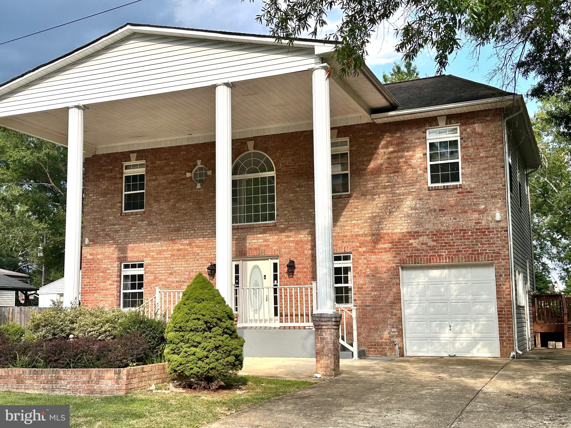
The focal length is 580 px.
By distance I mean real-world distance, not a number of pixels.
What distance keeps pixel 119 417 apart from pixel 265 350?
268 inches

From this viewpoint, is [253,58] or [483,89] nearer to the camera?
[253,58]

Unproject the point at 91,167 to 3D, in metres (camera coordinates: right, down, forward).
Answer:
(-6.25, -1.50, 18.64)

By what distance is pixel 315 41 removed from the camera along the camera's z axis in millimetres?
11656

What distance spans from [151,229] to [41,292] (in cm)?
1916

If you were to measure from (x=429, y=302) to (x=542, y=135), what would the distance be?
2392cm

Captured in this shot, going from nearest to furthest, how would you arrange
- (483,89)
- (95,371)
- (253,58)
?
(95,371)
(253,58)
(483,89)

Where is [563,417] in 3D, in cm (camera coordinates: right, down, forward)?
(329, 241, 684)

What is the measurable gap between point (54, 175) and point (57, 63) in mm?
22119

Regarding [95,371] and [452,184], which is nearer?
[95,371]

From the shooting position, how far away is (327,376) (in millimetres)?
10523

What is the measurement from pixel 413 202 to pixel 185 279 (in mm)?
6896

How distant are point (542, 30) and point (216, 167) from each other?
7079 mm

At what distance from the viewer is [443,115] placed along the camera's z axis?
14547mm

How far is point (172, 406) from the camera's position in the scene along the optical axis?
7738 mm

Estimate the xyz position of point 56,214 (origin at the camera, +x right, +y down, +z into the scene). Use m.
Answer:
(-13.43, 0.02, 33.84)

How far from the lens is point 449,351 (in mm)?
14156

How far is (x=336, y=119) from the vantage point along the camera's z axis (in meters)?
15.6

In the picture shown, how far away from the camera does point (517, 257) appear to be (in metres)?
15.5

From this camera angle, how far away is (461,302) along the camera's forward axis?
1414cm

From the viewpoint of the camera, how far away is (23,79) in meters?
14.5

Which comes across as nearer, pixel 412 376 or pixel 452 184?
pixel 412 376

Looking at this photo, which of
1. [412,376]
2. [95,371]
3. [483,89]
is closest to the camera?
[95,371]
